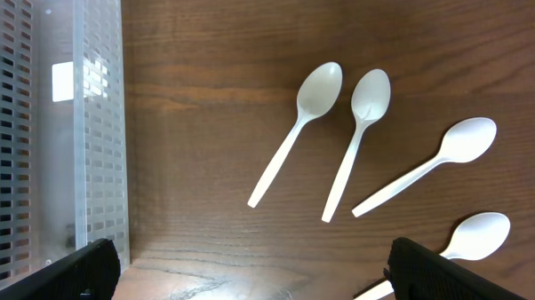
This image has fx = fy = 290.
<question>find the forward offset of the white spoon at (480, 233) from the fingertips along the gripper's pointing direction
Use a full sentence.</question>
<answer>Along the tool axis, the white spoon at (480, 233) sits beyond the tool tip by 5.8 inches.</answer>
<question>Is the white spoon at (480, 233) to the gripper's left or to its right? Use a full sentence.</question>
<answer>From the hand's current position, the white spoon at (480, 233) is to the right.</answer>
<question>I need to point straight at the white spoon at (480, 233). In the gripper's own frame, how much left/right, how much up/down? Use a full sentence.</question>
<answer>It's 8.7 inches right and 4.3 inches down in the gripper's frame.</answer>
